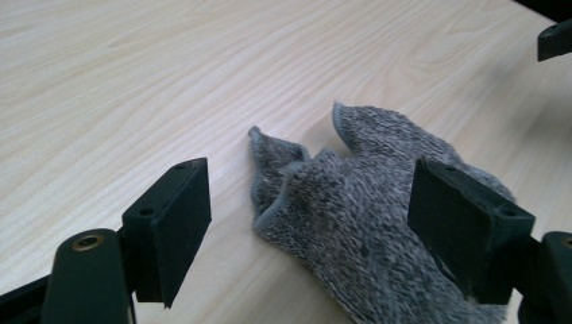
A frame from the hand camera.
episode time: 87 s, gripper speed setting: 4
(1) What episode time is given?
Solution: 87 s
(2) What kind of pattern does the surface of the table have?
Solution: Pale wood grain
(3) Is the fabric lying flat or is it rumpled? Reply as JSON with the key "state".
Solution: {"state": "rumpled"}
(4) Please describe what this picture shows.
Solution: A grey, fuzzy piece of fabric lies on a light wooden surface. Black gripper fingers reach in from the left and right near the bottom, and another dark object shows at the top right edge.
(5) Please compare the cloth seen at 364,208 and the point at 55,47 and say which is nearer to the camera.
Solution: The cloth seen at 364,208, it seems.
